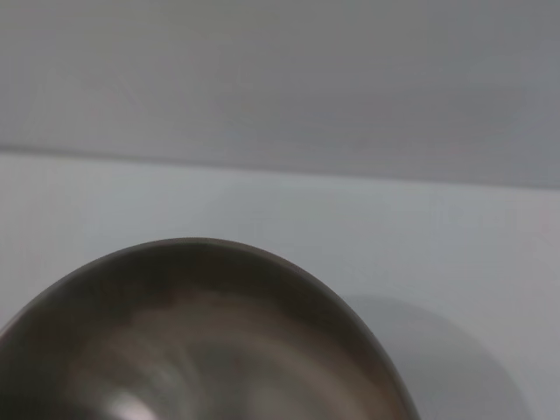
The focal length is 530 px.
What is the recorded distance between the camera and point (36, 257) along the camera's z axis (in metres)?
0.503

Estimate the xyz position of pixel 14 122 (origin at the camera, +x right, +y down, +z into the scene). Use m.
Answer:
(-0.285, -0.094, 0.562)

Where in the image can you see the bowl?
(201, 341)

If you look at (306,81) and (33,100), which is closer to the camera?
(306,81)

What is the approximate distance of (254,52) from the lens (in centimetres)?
40.4

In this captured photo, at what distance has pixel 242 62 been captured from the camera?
0.414 m

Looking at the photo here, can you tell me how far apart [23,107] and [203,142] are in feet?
0.633

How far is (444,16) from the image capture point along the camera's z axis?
34.2cm

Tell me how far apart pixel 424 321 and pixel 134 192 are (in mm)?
306

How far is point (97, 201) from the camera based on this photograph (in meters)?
0.533

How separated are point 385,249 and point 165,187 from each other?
229 millimetres

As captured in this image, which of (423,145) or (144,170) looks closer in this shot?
(423,145)

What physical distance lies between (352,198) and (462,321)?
137 millimetres

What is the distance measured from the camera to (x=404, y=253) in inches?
16.42

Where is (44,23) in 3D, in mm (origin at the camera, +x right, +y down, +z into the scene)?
(-199, -155, 439)

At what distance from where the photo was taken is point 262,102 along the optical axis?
1.447 ft

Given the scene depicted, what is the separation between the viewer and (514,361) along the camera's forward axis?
0.358 meters
